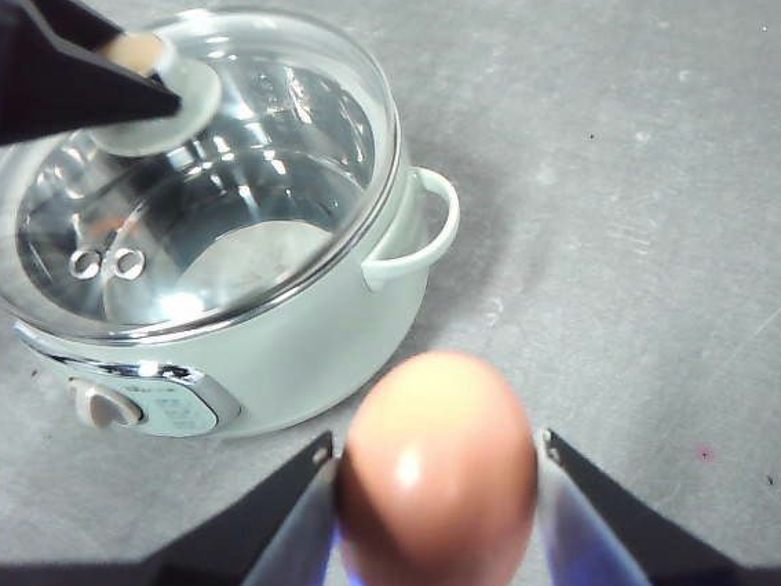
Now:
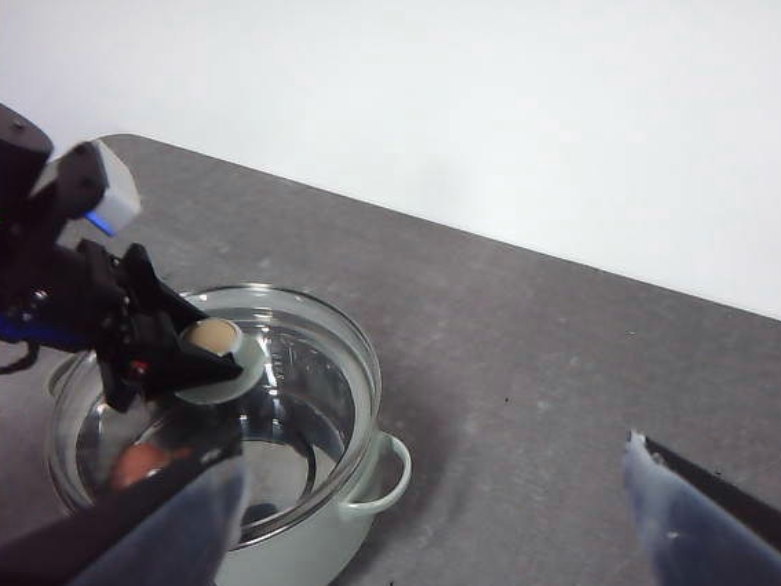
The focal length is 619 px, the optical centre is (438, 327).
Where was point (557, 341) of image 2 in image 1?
[657, 52]
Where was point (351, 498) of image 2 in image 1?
[378, 255]
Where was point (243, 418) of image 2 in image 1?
[244, 193]
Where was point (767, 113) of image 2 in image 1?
out of view
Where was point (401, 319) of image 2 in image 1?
[443, 54]
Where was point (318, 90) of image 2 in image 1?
out of view
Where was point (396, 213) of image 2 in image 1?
out of view
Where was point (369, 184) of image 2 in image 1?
out of view
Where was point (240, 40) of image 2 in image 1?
out of view
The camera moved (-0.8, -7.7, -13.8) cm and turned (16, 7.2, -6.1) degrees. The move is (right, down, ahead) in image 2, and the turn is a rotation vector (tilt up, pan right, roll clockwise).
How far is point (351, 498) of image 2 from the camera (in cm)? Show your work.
In image 1: (378, 255)
Lens distortion: small
With the camera's turn undone = (378, 255) rotated by (-16, -7.2, 6.1) degrees = (296, 419)
Disparity in y = 419 - 498 = -79 px
Pixels from centre = 419 - 327 = 92 px
Depth = (focal length × move down - pixels from centre × move ahead) / disparity = (619 × (-7.7) - 92 × (-13.8)) / (-79) = (-4766.3 - (-1269.6)) / (-79) = -3496.7 / (-79) = 44.3 cm
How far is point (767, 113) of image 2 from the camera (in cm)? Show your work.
In image 1: out of view, so can't triangulate
Estimated depth ≈ 66.8 cm
